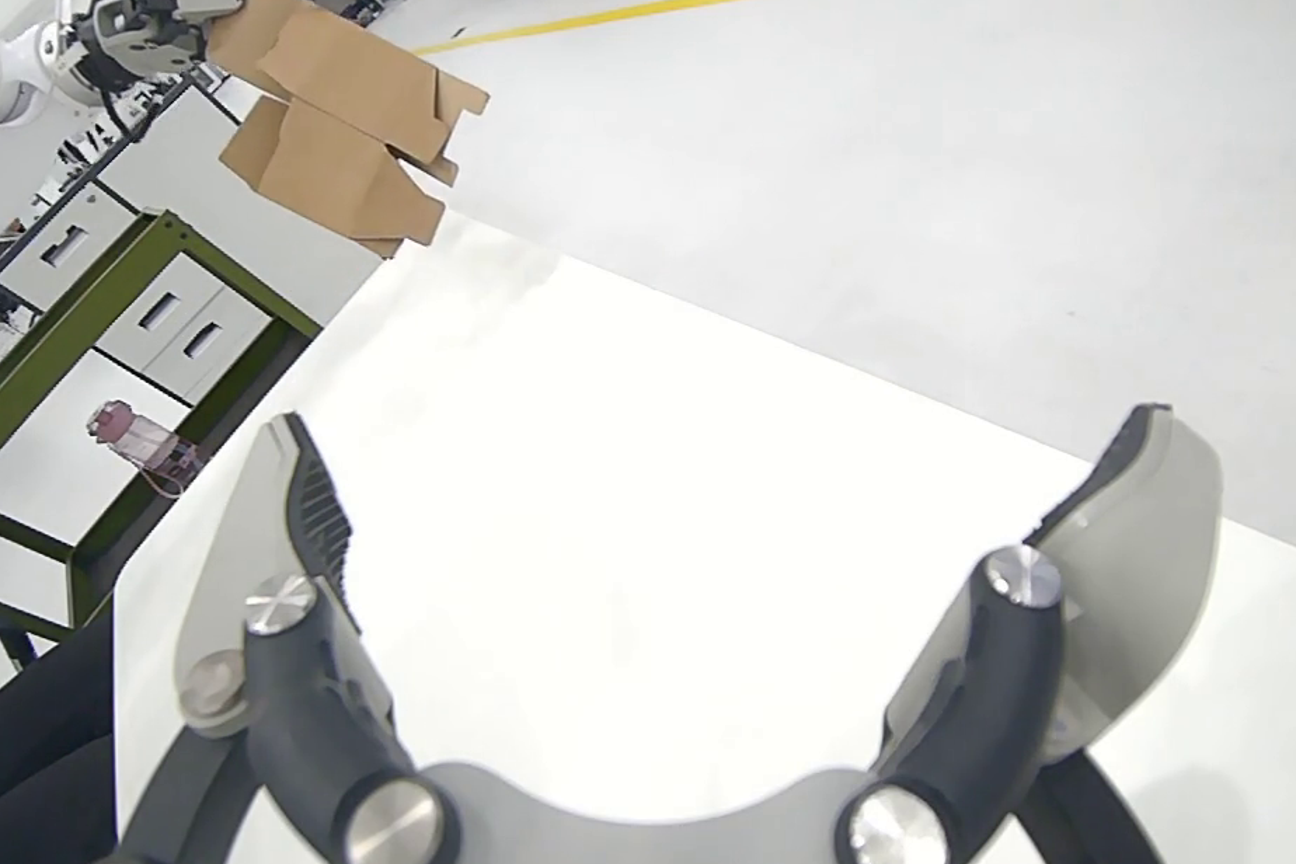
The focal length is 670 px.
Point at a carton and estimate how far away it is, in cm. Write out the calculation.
Location: (355, 111)
Edges: (283, 205), (372, 33)
Span in the image = √((372 - 283)² + (205 - 33)²) = 194 px
Actual span ≈ 15.4 cm
Distance from the camera = focal length · actual span / span in the image = 670 · 15.4 / 194 = 53.2 cm
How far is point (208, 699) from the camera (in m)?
0.073
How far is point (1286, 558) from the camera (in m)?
0.218
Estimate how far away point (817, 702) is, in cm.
27.8
